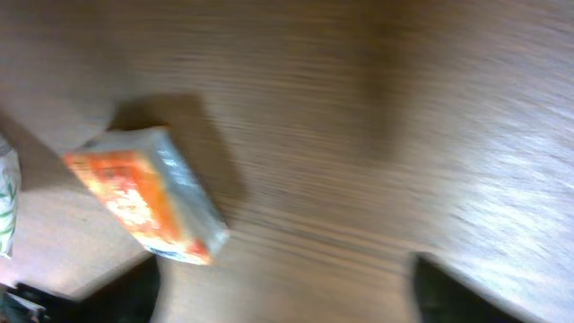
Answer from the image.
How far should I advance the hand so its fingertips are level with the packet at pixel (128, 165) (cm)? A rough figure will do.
Roughly 4 centimetres
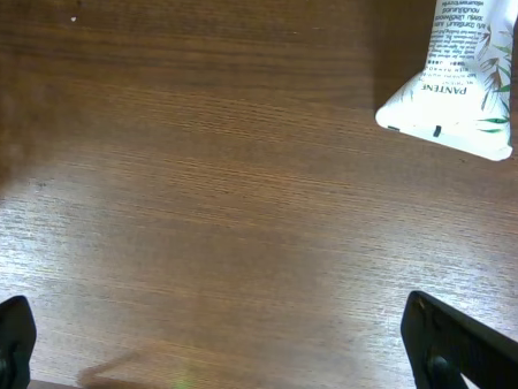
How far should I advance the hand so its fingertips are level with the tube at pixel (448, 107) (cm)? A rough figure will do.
Roughly 13 centimetres
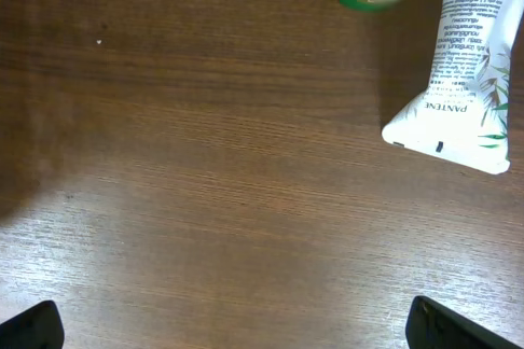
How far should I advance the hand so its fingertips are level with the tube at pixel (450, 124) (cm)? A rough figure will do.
Roughly 13 centimetres
